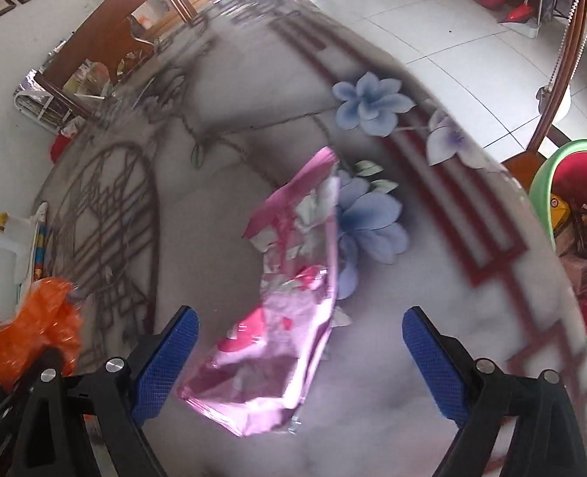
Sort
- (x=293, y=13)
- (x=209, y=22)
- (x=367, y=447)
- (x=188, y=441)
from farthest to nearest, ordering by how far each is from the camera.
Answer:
(x=209, y=22) > (x=293, y=13) > (x=188, y=441) > (x=367, y=447)

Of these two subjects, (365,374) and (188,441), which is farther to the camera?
(188,441)

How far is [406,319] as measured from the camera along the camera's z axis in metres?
0.105

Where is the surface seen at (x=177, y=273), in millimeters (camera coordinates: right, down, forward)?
(-89, 27, 193)

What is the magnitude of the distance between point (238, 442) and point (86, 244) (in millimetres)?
301

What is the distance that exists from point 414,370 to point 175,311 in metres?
0.166

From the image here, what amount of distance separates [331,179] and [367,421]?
12.6 cm

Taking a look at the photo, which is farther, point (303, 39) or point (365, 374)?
point (303, 39)

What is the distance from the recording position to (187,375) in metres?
0.165

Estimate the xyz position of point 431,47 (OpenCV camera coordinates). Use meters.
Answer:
(0.734, -1.028, 1.033)

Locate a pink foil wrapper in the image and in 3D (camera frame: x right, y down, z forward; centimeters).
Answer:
[282, 301], at (-0.5, 2.6, 11.0)

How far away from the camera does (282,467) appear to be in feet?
0.401

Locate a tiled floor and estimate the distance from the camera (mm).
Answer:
[453, 29], 1010 mm

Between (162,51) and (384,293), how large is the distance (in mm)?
557

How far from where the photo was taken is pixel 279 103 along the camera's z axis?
0.203 meters

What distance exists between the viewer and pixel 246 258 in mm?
172

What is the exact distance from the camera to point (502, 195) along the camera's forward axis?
119mm

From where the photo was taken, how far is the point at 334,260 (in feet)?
0.372

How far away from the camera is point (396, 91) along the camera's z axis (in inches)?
6.46
